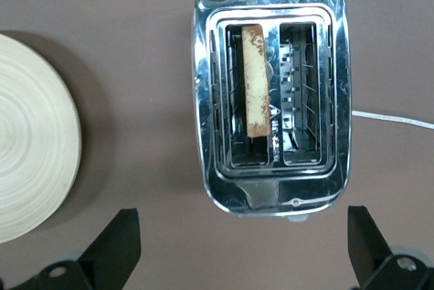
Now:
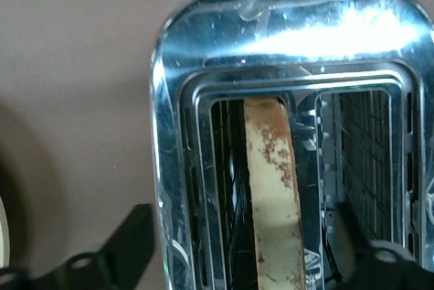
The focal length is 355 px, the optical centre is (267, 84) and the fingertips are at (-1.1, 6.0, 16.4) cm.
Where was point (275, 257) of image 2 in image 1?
[255, 89]
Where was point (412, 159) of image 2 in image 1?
[331, 61]
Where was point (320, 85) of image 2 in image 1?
[282, 19]
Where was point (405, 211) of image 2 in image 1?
[327, 90]
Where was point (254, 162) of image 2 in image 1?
[246, 45]
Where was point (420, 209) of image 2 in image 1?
[334, 87]
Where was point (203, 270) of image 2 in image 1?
[217, 121]
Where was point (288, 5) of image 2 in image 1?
out of view
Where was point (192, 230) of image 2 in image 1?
[212, 95]
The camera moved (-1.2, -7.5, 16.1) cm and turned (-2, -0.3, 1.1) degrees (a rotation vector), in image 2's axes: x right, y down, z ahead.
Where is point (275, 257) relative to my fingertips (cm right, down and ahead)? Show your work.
Same point in image 1: (255, 89)
Lens distortion: small
Without the rotation = (255, 89) rotated by (2, 0.3, -1.1) degrees = (257, 77)
Disparity in y = 77 − 257 = -180 px
Pixels from centre = 77 − 84 = -7 px
Depth = (focal length × move down − pixels from centre × move ahead) / disparity = (355 × (-7.5) − (-7) × 16.1) / (-180) = (-2662.5 − (-112.7)) / (-180) = -2549.8 / (-180) = 14.2 cm
Right of the camera = (x − centre x) × depth / focal length = (275 − 267) × 14.2 / 355 = 0.3 cm
Down from the camera = (y − centre y) × depth / focal length = (257 − 84) × 14.2 / 355 = 6.9 cm
From the fingertips = (right, down, depth) − fingertips = (0.3, 6.9, 14.2) − (-1.1, 6.0, 16.4) = (1.4, 0.9, -2.2) cm
Between the fingers? yes
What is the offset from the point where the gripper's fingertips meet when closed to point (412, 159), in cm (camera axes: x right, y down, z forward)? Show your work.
Same point in image 1: (331, 61)
Lens distortion: small
Without the rotation = (331, 61) rotated by (2, 0.3, -1.1) degrees = (333, 47)
Disparity in y = 47 − 159 = -112 px
Pixels from centre = 47 − 84 = -37 px
Depth = (focal length × move down − pixels from centre × move ahead) / disparity = (355 × (-7.5) − (-37) × 16.1) / (-112) = (-2662.5 − (-595.7)) / (-112) = -2066.8 / (-112) = 18.5 cm
Right of the camera = (x − centre x) × depth / focal length = (412 − 267) × 18.5 / 355 = 7.6 cm
Down from the camera = (y − centre y) × depth / focal length = (159 − 84) × 18.5 / 355 = 3.9 cm
From the fingertips = (right, down, depth) − fingertips = (7.6, 3.9, 18.5) − (-1.1, 6.0, 16.4) = (8.7, -2.1, 2.1) cm
Between the fingers? no
